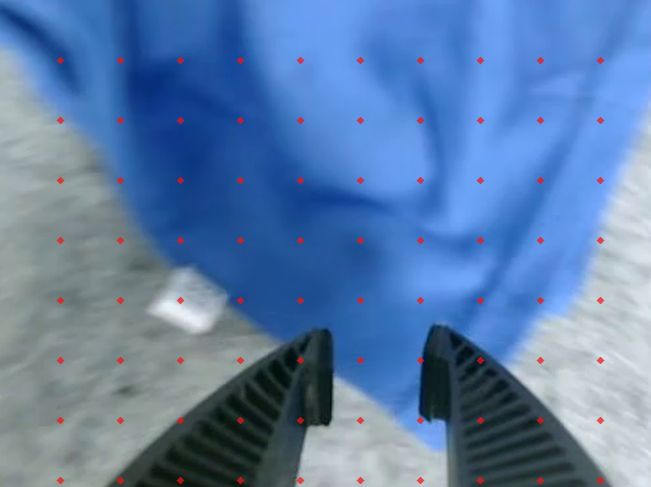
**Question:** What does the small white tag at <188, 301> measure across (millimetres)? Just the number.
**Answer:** 18

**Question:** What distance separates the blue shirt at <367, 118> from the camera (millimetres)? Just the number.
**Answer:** 174

